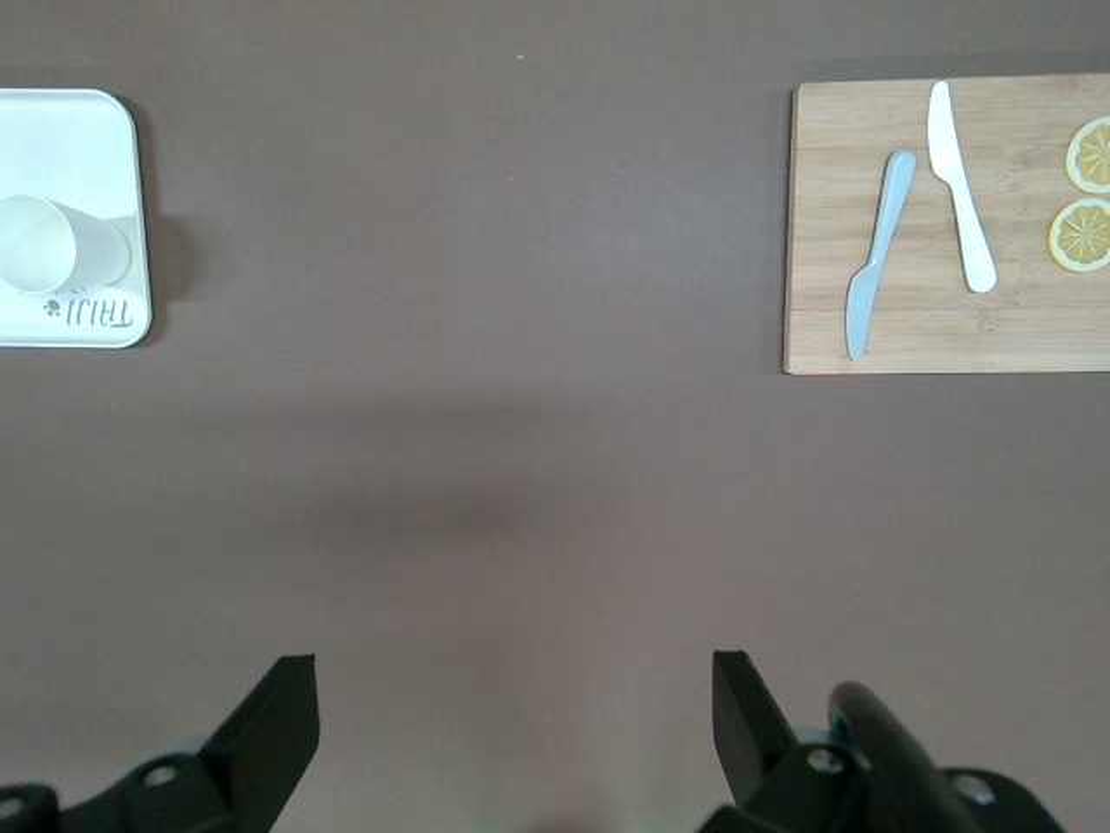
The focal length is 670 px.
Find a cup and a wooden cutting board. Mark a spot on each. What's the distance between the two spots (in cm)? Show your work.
Cup: at (56, 247), depth ≈ 60.4 cm
Wooden cutting board: at (1043, 321), depth ≈ 57.5 cm
Gap in the image plane ≈ 87.9 cm
Depth gap = 60.4 − 57.5 = 2.9 cm
Distance = √(gap in the image plane² + depth gap²) = √(87.9² + 2.9²) = 87.9 cm
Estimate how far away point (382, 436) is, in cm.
62.4
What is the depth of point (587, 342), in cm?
60.3
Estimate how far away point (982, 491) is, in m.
0.61
